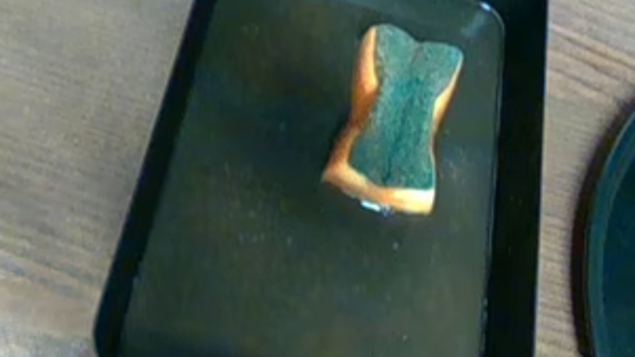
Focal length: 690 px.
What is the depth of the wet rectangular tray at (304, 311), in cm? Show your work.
Actual size ≈ 19.4 cm
Opposite edges: (154, 129), (536, 210)
Apparent size = sqrt((536 - 154)^2 + (210 - 129)^2) = 390 px
Depth = focal length * actual size / apparent size = 690 * 19.4 / 390 = 34.3 cm
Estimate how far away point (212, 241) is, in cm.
32.9
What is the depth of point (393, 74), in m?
0.347
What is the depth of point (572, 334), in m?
0.351
